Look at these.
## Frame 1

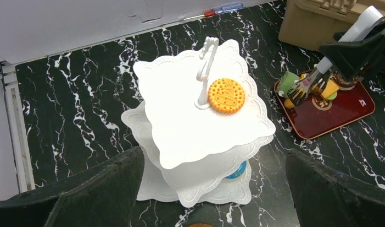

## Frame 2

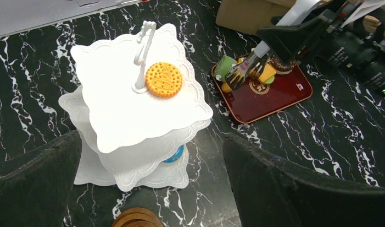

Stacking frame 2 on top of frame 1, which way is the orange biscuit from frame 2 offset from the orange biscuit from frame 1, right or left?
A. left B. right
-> A
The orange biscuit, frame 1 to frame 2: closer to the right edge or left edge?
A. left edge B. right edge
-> A
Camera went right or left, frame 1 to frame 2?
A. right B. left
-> A
